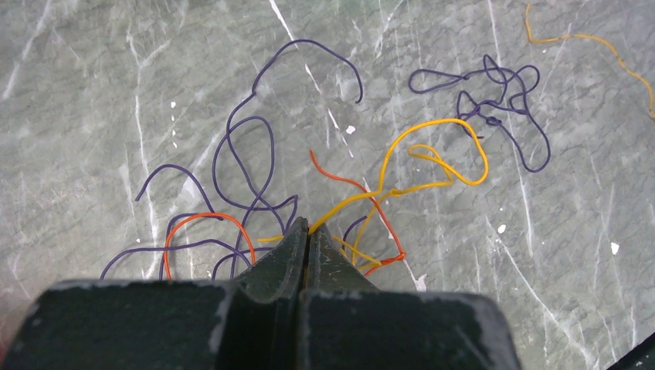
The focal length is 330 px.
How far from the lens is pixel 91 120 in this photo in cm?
22.0

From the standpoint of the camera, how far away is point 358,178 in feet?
0.811

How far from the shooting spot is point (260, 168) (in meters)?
0.236

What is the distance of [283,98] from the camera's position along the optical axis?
0.248 meters

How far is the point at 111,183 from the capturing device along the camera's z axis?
216 millimetres

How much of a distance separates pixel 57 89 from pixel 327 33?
0.194m

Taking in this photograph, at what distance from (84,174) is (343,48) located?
0.672 feet

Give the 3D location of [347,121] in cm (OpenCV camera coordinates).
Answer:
(1.6, -5.0, 25.3)

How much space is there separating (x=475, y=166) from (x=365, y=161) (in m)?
0.092

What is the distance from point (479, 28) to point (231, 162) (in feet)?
0.794

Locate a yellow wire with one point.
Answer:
(438, 159)

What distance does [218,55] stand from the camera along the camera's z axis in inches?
9.61

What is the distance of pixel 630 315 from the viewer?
0.883 feet

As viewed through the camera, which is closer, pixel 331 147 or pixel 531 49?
pixel 331 147

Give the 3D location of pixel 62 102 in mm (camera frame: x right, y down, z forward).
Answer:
(-175, -57, 219)

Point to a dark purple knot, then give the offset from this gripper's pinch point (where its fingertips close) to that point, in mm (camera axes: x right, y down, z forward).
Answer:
(494, 101), offset (138, -85, 110)

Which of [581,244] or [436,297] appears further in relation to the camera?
[581,244]

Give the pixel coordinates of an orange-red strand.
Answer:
[206, 214]

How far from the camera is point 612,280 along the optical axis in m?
0.272

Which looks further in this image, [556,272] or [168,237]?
[556,272]
